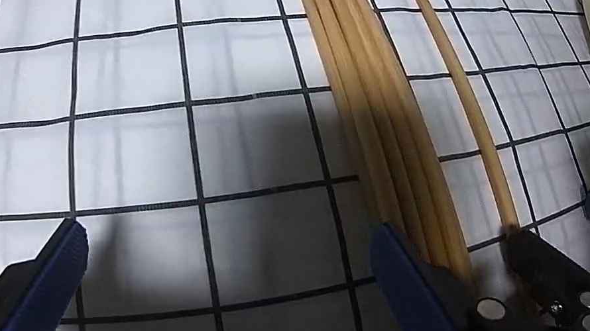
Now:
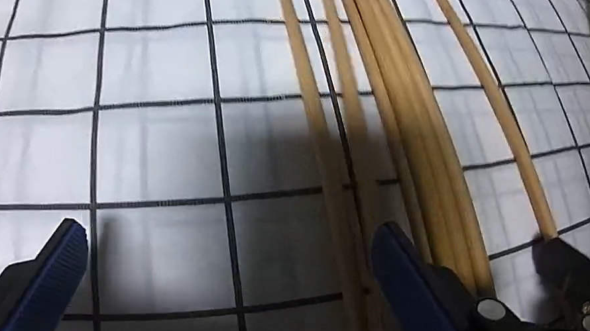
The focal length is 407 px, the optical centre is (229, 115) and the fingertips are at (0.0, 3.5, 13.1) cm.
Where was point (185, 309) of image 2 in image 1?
[164, 310]
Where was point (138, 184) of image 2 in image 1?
[115, 190]
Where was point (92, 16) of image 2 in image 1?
[65, 25]
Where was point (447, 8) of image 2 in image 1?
out of view
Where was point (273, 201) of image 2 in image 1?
[247, 201]
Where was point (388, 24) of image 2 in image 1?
[360, 15]
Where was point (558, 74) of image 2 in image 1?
[543, 55]
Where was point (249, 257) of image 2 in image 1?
[226, 257]
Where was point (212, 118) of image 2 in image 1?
[184, 122]
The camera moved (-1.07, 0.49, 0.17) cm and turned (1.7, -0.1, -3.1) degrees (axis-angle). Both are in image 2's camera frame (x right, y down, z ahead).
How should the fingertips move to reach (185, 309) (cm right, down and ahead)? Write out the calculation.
In image 1: (164, 310)
Lens distortion: too large to triangulate
Depth by eye: about 11.9 cm
Right of the camera: about -1.4 cm
Down from the camera: about 6.2 cm
Offset = (right, down, depth) - fingertips = (-1.4, 6.2, 11.9) - (0.0, 3.5, 13.1) = (-1.4, 2.7, -1.2) cm
Would the fingertips close on that exact spot? no
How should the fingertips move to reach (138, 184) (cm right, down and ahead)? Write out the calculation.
In image 1: (115, 190)
Lens distortion: too large to triangulate
Depth by eye: about 13.8 cm
Right of the camera = (x - centre x) * depth / focal length = (138 - 229) * 13.8 / 407 = -3.1 cm
Down from the camera = (y - centre y) * depth / focal length = (184 - 115) * 13.8 / 407 = 2.3 cm
Offset = (right, down, depth) - fingertips = (-3.1, 2.3, 13.8) - (0.0, 3.5, 13.1) = (-3.1, -1.2, 0.7) cm
Would the fingertips close on that exact spot? maybe
